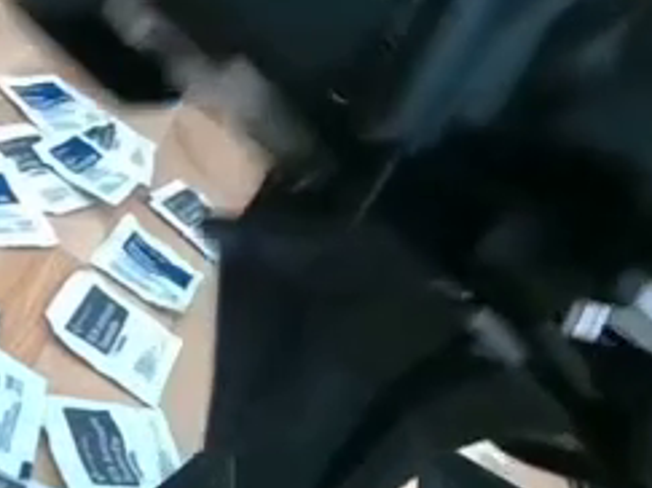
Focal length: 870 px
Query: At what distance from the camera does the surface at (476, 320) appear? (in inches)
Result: 6.7 inches
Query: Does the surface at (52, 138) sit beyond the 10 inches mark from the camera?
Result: yes
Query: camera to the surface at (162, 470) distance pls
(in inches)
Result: 12.1 inches
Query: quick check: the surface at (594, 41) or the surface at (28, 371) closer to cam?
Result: the surface at (594, 41)
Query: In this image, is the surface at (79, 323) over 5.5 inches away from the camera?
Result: yes
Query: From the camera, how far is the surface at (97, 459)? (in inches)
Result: 11.4 inches
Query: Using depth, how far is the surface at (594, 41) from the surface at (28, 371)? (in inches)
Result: 9.1 inches
